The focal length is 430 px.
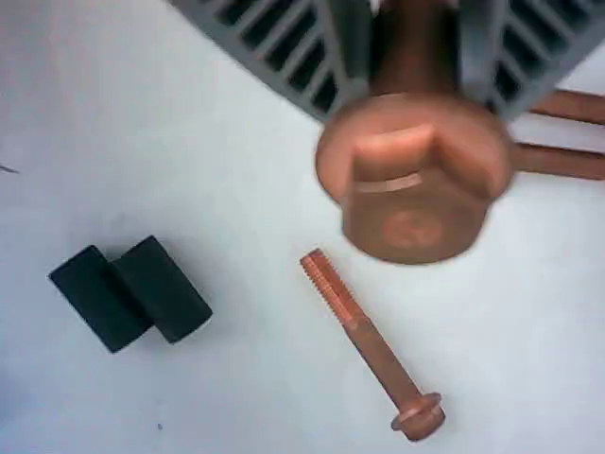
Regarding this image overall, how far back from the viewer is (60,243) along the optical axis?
301 mm

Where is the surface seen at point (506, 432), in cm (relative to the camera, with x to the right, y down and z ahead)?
(14.4, 14.2, 28.9)

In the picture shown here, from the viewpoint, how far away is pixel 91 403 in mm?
290

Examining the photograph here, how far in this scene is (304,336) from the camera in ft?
0.974

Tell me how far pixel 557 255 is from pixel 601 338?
0.064 meters

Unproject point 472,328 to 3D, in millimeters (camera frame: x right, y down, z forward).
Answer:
(124, 74, 298)

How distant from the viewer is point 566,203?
308mm

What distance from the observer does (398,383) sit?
0.271m

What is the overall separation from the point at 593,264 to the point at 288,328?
8.62 inches

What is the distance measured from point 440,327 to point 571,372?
0.307 ft

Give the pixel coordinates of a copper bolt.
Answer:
(413,181)

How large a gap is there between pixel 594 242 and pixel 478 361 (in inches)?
4.67

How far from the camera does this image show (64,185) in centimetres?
30.5

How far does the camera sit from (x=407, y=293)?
0.300m

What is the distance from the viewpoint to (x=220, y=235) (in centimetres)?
30.3
